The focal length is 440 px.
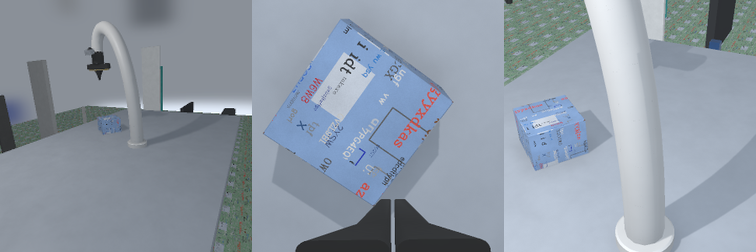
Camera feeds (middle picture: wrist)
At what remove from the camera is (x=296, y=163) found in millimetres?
447

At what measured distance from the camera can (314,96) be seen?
348 mm

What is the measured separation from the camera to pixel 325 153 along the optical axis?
1.177ft

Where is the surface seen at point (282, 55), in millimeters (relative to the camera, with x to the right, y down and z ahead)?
(-89, -66, 422)

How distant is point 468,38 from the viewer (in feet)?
1.361

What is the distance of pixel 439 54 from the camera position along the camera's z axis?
0.419m

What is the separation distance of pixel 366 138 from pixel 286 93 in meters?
0.116

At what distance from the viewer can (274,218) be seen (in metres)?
0.462

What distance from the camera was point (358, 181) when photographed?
36.4 centimetres

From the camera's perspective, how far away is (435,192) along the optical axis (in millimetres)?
452

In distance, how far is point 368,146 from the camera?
0.357 metres

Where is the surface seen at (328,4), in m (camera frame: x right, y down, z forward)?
(-0.046, -0.111, 0.410)

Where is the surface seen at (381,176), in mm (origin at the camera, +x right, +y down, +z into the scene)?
(3, 42, 363)
